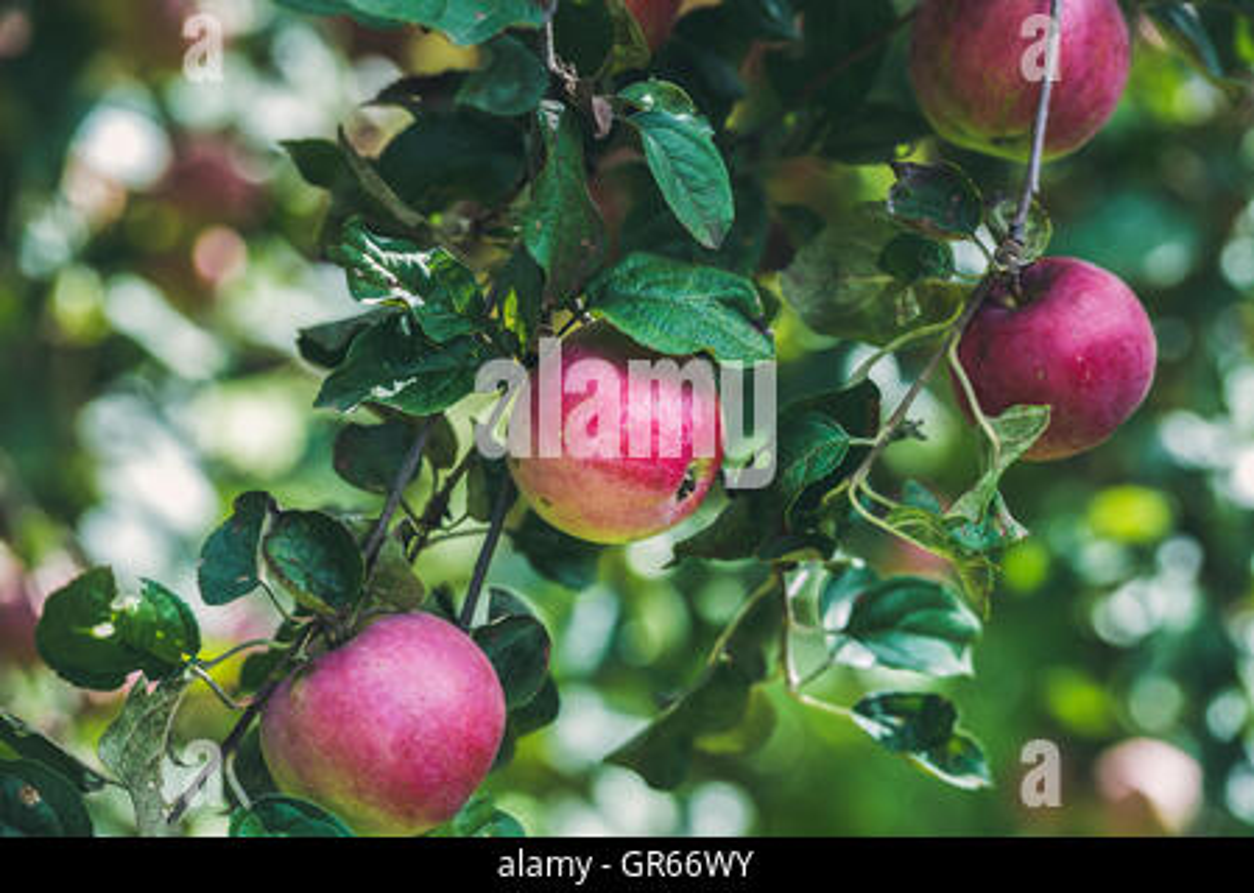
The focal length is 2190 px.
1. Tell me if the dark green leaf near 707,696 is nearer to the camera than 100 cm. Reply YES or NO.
YES
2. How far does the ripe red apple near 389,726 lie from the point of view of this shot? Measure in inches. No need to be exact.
Approx. 23 in
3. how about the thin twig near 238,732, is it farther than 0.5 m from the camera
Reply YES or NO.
YES
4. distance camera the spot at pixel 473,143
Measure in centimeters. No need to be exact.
Approx. 68 cm
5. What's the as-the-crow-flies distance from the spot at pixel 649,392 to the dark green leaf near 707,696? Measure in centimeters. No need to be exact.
Approx. 15 cm
